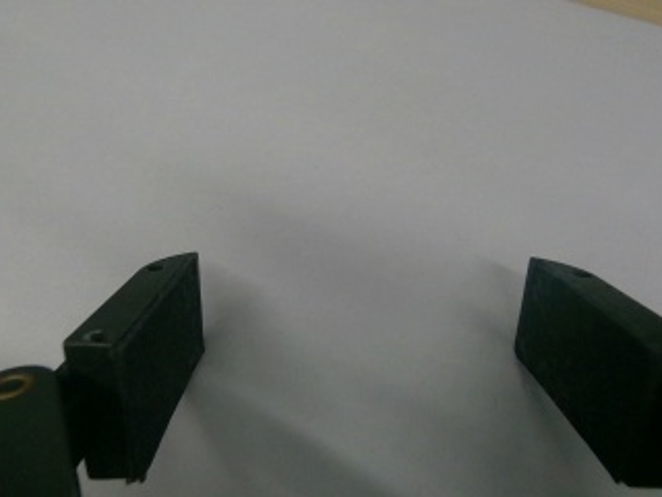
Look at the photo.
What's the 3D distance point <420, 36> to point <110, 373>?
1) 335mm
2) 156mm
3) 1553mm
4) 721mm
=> 2)
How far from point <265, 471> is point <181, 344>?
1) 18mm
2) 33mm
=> 2)
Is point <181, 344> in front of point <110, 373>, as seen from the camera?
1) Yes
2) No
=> 2)
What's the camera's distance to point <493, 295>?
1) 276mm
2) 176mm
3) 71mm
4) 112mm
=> 4)
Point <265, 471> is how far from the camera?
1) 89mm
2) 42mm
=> 1)
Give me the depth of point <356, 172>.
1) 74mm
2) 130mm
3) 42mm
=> 2)
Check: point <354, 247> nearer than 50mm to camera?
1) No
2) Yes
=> 1)
